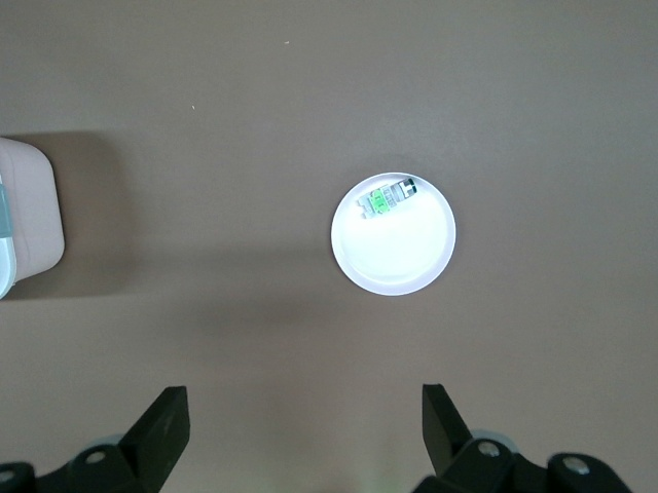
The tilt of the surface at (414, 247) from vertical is 87 deg.
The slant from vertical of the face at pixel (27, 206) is 10 deg.
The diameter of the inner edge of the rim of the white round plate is 17.1 centimetres.
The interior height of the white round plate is 1.5 centimetres.
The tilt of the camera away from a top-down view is 9 deg.
